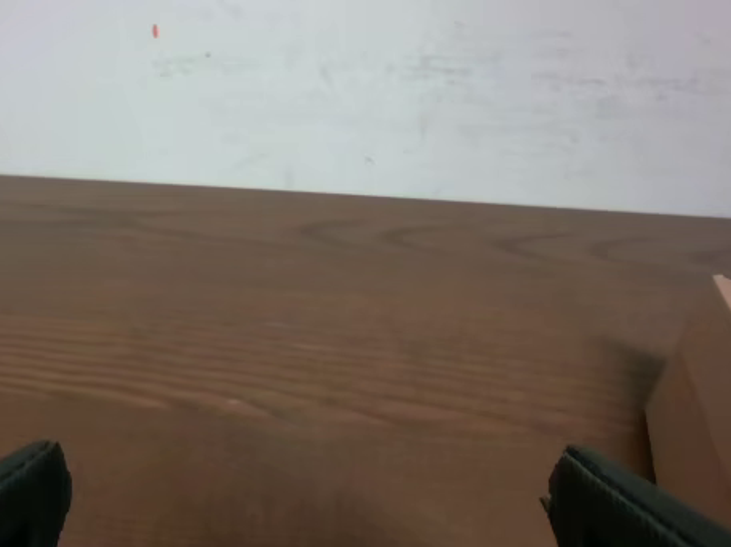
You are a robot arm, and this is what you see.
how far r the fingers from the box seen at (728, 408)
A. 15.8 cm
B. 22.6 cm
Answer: B. 22.6 cm
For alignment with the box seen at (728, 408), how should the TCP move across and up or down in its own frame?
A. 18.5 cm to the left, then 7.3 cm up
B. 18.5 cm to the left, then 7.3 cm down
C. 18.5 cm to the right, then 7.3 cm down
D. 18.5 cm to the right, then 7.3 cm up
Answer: C. 18.5 cm to the right, then 7.3 cm down
